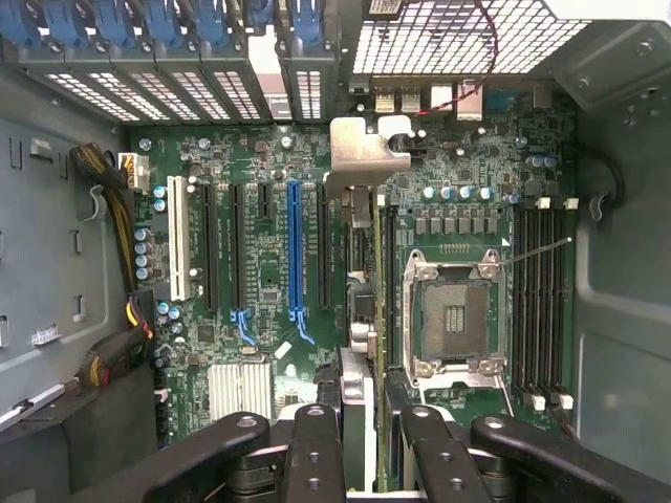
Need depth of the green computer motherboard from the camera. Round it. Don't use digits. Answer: Thirty centimetres.
